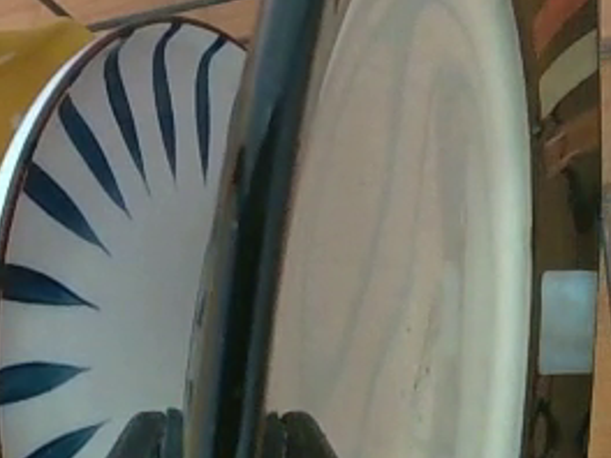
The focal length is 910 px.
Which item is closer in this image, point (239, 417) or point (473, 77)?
point (239, 417)

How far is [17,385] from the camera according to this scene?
0.196 metres

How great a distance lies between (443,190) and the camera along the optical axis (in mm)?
193

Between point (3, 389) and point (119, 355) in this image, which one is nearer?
point (3, 389)

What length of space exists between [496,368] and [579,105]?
6.8cm

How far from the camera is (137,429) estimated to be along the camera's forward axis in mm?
88

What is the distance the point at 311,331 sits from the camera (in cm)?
15.0

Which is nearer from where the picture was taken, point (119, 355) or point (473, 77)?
point (473, 77)

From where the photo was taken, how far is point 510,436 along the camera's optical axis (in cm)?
23.0

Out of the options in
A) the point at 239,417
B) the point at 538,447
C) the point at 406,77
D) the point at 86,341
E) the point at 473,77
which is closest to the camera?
the point at 239,417

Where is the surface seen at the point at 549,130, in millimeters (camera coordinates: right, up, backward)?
(58, 24, -224)

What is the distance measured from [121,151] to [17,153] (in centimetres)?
3.4

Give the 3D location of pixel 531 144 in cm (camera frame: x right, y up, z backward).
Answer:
(5.3, 2.0, -22.0)

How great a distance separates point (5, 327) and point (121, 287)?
0.036m

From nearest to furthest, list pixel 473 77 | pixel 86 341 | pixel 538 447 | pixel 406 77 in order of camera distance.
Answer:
pixel 406 77 → pixel 473 77 → pixel 86 341 → pixel 538 447

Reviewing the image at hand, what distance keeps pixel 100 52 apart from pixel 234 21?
0.622 feet

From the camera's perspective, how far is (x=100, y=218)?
0.738ft

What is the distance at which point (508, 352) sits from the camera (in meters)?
0.228

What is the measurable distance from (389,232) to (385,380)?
0.028 metres

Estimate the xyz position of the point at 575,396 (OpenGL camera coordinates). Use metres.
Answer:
(0.069, -0.043, -0.249)

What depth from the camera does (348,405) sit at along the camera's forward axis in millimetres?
166

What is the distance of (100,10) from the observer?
44.5 centimetres

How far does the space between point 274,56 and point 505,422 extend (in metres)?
0.175
